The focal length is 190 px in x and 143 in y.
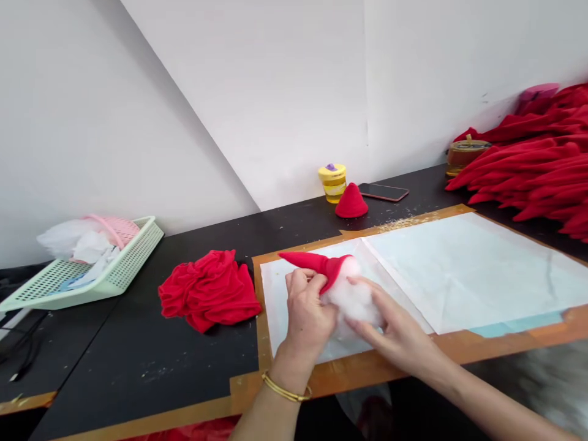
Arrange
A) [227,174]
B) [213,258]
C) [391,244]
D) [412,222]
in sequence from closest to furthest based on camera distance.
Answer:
[213,258]
[391,244]
[412,222]
[227,174]

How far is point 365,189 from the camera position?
735 millimetres

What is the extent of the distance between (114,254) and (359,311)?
0.638 m

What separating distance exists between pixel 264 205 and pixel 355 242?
37.3 cm

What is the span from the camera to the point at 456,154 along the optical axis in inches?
21.79

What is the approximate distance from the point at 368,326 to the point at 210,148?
2.004 feet

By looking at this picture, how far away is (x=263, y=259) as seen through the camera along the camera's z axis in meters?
0.499

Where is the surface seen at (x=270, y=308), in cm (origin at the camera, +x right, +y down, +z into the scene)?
(-4.5, 23.1, 37.8)

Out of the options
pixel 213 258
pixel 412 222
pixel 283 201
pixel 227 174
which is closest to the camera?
pixel 213 258

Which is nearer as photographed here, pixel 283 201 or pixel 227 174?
pixel 227 174

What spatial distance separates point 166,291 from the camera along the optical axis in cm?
34.2

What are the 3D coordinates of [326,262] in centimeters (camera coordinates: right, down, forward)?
(5.2, 8.8, 30.4)

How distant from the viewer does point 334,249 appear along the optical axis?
46.6 centimetres

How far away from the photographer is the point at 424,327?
0.294 m

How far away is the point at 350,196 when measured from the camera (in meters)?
0.498

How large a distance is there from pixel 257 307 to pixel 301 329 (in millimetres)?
165

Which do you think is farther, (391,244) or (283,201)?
(283,201)

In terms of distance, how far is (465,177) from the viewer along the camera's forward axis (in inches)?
20.32

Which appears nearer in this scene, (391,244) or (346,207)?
(391,244)

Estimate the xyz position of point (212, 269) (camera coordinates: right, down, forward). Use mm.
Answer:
(-157, 125, 367)

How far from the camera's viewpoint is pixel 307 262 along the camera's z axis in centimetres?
32.2

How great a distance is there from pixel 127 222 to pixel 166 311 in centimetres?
44.8

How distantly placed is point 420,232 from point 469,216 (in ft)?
0.429
